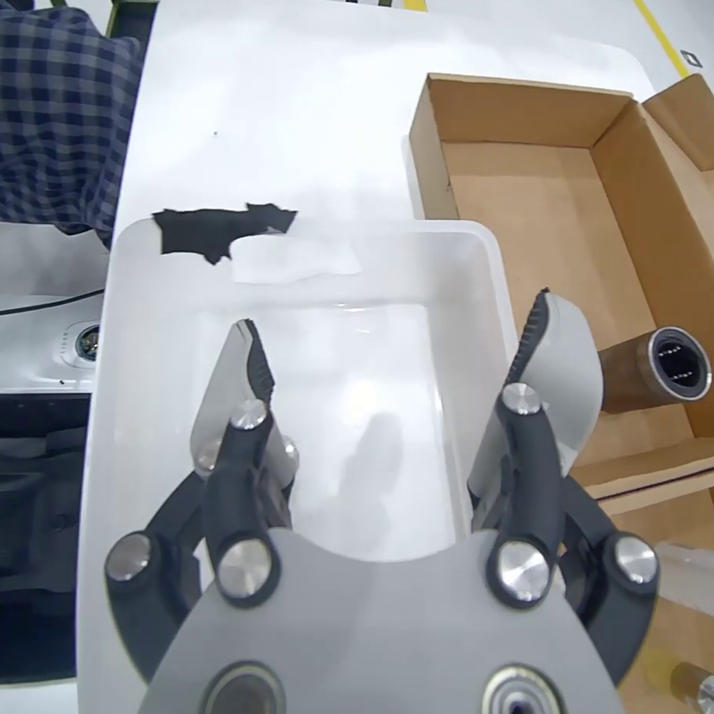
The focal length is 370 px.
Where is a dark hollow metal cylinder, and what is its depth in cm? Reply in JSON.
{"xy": [653, 371], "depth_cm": 23.6}
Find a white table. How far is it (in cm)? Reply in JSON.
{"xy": [267, 92], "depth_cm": 34.4}
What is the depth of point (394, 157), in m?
0.35
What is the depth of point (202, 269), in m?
0.22
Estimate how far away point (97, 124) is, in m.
0.33
